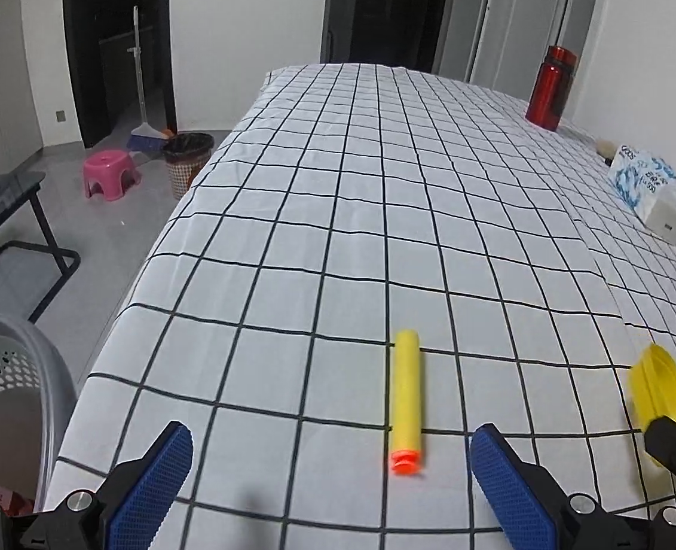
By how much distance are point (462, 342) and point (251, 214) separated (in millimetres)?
170

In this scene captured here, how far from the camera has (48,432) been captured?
139 mm

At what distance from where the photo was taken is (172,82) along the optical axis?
6.306 ft

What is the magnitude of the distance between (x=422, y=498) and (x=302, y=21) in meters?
2.19

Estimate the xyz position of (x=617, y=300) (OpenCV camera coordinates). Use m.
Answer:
(0.234, 0.013, 0.243)

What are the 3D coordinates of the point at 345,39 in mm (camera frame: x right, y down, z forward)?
(70, -2120, 2805)

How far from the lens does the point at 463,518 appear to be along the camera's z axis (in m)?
0.12

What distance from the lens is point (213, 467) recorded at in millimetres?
130

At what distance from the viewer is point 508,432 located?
15.4 cm

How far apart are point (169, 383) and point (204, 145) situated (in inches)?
63.52

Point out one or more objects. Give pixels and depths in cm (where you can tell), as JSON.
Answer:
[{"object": "red bottle", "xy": [550, 88], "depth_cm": 58.2}, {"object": "small bin", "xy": [188, 161], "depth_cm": 149.6}, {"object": "grey perforated basket", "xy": [57, 379], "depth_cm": 16.9}, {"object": "pink stool", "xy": [111, 173], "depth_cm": 156.0}, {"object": "tissue pack", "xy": [649, 187]}]

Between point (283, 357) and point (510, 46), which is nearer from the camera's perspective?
point (283, 357)

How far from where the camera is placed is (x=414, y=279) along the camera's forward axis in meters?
0.23

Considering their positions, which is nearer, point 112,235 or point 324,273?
point 324,273

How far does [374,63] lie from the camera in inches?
122.87

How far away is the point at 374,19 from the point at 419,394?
3611 mm

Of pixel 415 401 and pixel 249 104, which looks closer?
pixel 415 401

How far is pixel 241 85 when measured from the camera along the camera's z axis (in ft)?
6.47
